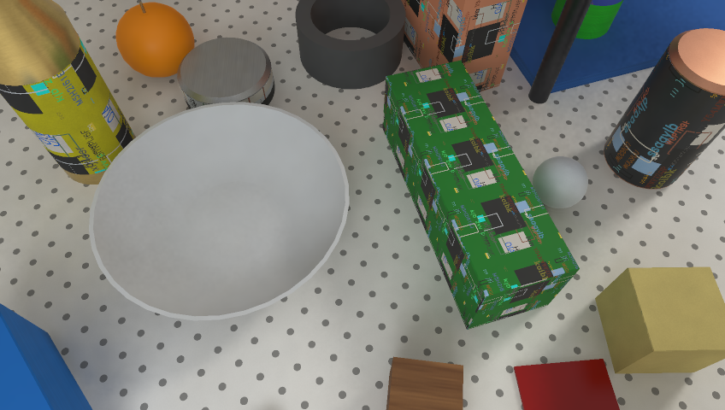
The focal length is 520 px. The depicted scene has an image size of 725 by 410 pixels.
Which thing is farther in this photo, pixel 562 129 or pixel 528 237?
pixel 562 129

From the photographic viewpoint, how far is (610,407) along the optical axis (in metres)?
0.35

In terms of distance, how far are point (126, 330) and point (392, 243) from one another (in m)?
0.21

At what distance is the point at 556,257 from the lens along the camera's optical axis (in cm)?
33.9

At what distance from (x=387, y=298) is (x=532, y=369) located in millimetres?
113

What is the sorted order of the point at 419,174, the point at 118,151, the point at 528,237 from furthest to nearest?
the point at 118,151 → the point at 419,174 → the point at 528,237

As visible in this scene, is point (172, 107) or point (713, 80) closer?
point (713, 80)

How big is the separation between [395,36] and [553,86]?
0.16m

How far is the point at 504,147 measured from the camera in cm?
38.6

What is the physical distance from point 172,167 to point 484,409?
308mm

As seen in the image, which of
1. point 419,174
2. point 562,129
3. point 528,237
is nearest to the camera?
point 528,237

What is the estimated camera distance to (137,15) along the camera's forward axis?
0.46 m

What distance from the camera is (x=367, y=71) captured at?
49.0cm

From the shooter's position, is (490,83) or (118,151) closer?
(118,151)

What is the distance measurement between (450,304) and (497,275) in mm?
70

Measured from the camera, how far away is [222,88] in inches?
18.03

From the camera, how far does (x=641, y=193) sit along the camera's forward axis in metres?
0.45

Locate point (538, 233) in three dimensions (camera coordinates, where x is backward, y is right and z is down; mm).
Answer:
(-348, 118, 19)

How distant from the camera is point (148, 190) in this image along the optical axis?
423 mm

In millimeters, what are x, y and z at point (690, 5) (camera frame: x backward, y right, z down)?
(-559, 353, -215)

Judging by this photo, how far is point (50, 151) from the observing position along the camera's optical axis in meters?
0.41

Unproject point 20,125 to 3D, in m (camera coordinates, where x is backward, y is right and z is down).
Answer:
(-0.478, -0.314, -0.073)

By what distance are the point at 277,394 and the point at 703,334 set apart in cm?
27.7
